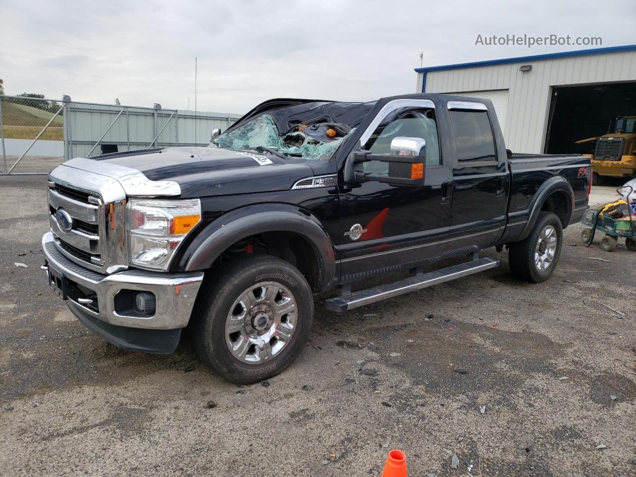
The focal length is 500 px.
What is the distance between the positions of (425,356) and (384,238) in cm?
98

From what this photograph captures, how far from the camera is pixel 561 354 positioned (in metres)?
4.00

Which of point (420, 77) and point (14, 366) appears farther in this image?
point (420, 77)

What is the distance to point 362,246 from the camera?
3.89 m

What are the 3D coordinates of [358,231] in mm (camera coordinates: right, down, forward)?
(316, -52, 3830)

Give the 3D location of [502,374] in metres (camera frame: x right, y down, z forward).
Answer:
(1.34, 0.99, 3.60)

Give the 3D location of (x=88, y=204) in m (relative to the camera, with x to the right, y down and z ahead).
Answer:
(-1.42, -0.21, 3.06)

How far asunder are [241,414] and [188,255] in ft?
3.34

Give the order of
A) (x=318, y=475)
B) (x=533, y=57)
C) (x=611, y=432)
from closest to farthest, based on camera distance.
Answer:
(x=318, y=475), (x=611, y=432), (x=533, y=57)

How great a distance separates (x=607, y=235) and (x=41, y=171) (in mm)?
14688

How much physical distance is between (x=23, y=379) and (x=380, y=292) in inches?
103

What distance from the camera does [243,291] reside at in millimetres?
3158

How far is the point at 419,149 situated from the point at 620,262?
539cm

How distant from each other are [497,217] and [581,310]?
1.26m

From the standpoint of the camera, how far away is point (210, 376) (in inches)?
136

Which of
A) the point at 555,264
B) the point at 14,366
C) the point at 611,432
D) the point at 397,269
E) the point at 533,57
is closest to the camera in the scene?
the point at 611,432

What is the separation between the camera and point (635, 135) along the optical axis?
61.5 ft

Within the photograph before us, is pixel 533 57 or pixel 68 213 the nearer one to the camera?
pixel 68 213

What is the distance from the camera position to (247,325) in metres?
3.27

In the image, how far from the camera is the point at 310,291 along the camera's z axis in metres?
3.51

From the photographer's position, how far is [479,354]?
394 centimetres

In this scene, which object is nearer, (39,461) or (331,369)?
(39,461)

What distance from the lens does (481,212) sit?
16.0 feet
